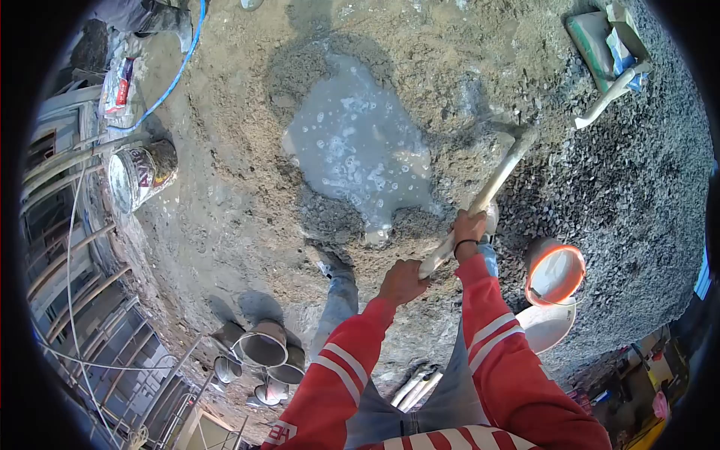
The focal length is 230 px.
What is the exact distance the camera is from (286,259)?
106.3cm

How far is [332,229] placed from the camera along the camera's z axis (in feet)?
2.657

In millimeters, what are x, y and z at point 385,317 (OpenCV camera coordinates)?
(24, 171, 417)

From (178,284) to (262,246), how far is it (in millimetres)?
1205

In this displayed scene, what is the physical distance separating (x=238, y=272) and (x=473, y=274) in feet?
3.978

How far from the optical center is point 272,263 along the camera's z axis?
3.588ft

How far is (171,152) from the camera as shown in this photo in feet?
2.710

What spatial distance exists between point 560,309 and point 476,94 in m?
1.147

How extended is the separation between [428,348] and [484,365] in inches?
43.85

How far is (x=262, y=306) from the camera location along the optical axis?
1.235m

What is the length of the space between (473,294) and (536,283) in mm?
588

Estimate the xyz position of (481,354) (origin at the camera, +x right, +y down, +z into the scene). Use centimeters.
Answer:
(18.3, 21.4, 31.5)

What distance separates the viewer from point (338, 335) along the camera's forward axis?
371 mm

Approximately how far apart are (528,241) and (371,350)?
2.833 ft

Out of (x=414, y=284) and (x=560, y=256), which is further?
(x=560, y=256)

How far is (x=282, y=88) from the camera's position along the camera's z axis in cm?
60.8

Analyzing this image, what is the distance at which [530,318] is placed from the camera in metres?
1.025

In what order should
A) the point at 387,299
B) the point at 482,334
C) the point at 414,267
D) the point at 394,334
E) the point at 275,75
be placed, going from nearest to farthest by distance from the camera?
the point at 482,334, the point at 387,299, the point at 414,267, the point at 275,75, the point at 394,334

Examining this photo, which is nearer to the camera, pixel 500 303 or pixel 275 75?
pixel 500 303

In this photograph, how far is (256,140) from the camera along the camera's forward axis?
2.297 feet

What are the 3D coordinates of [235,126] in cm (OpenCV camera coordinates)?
(-59.7, -43.8, 80.2)

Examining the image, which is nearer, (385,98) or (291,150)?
(385,98)

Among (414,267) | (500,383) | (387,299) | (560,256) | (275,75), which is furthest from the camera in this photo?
(560,256)
